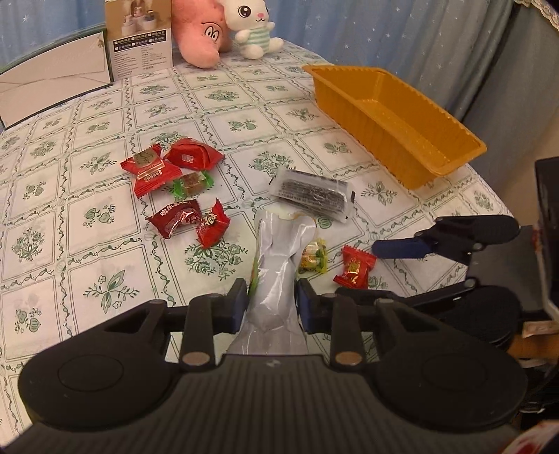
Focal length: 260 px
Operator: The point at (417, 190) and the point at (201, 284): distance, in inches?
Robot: About 11.3in apart.
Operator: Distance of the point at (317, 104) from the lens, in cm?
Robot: Roughly 40.1cm from the viewpoint.
